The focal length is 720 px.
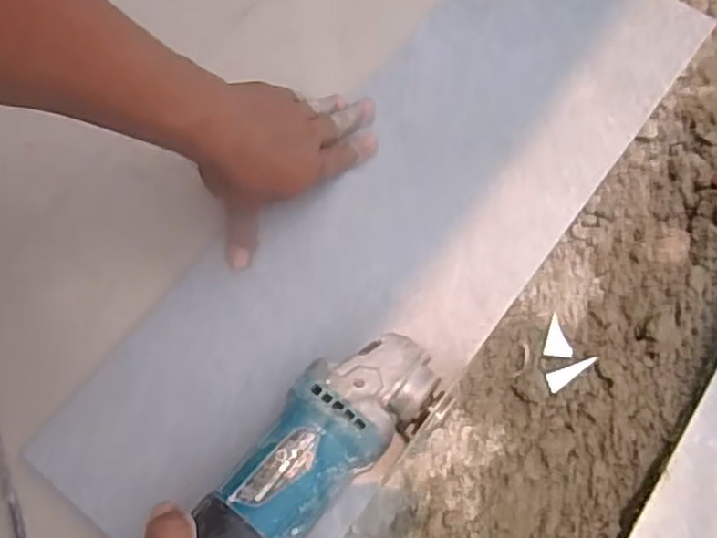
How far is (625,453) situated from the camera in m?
0.609

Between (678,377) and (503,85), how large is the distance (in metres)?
0.297

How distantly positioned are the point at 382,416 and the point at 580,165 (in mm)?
256

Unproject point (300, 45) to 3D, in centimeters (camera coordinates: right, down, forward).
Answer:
(-4.8, -18.7, 59.9)

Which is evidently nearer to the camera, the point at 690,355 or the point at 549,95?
the point at 549,95

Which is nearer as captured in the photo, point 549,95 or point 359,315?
point 359,315

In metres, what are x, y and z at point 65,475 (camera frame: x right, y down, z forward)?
(-0.187, 0.132, 0.467)

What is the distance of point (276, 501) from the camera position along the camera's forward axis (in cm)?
39.7

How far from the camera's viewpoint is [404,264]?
0.517 meters

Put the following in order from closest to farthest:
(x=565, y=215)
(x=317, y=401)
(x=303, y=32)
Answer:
(x=317, y=401), (x=565, y=215), (x=303, y=32)

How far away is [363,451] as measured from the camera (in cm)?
41.8

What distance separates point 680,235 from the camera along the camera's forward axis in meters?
0.697

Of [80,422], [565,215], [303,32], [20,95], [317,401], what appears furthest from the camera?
[303,32]

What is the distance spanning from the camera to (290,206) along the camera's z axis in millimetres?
537

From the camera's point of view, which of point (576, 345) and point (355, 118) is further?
point (576, 345)

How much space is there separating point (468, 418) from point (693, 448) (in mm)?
181

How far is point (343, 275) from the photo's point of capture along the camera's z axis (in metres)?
0.513

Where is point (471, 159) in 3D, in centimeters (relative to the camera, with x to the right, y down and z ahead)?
(8.7, -8.5, 55.3)

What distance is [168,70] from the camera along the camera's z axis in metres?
0.365

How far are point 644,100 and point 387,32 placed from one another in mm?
215

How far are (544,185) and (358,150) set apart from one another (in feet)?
0.465

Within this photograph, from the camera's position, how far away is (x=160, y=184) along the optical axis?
0.548m

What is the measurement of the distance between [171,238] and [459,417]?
0.292 metres
